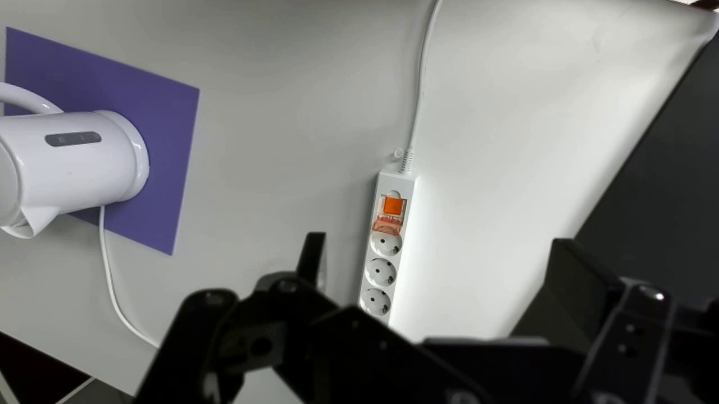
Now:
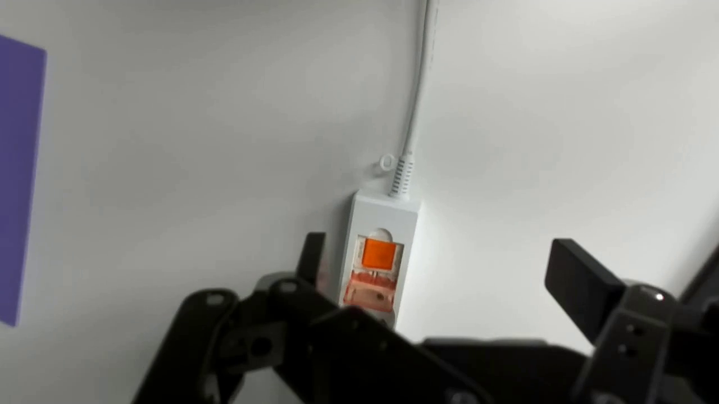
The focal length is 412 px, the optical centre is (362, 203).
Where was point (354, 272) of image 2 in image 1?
[379, 217]
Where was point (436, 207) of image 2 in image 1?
[428, 179]
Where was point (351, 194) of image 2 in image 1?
[377, 172]
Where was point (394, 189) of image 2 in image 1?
[402, 168]
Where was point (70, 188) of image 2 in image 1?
[209, 171]
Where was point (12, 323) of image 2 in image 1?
[169, 253]
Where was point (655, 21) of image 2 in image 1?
[552, 69]
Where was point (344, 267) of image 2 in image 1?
[373, 214]
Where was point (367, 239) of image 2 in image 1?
[386, 197]
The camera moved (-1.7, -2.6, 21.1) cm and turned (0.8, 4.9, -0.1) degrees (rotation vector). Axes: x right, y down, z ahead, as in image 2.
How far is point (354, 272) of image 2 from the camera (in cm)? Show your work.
Match in image 1: (379, 217)
Lens distortion: small
Without the rotation = (379, 217) rotated by (-0.8, -4.9, 0.1) degrees = (344, 223)
Shift in y = 223 - 272 = -49 px
Pixels from centre = 223 - 203 = 20 px
Depth = (focal length × move down - pixels from centre × move ahead) / shift = (412 × (-2.6) - 20 × 21.1) / (-49) = (-1071.2 - 422) / (-49) = -1493.2 / (-49) = 30.5 cm
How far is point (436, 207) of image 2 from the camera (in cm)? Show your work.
Match in image 1: (428, 179)
Lens distortion: small
Without the rotation = (428, 179) rotated by (-0.8, -4.9, 0.1) degrees = (392, 185)
Shift in x = 392 - 436 = -44 px
Pixels from centre = 392 - 362 = 30 px
Depth = (focal length × move right - pixels from centre × move ahead) / shift = (412 × (-1.7) - 30 × 21.1) / (-44) = (-700.4 - 633) / (-44) = -1333.4 / (-44) = 30.3 cm
